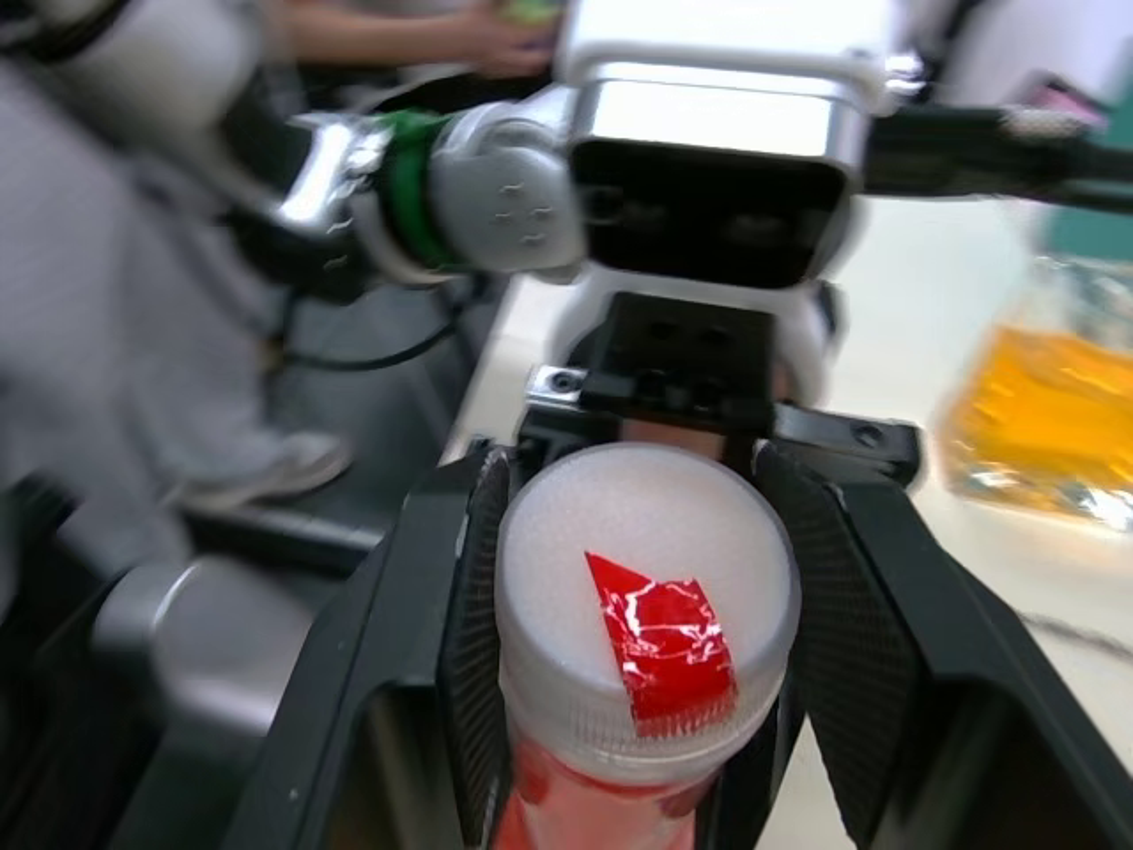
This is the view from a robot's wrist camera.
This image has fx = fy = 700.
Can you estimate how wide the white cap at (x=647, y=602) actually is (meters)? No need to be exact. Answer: 0.03
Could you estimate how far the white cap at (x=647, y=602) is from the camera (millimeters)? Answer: 77
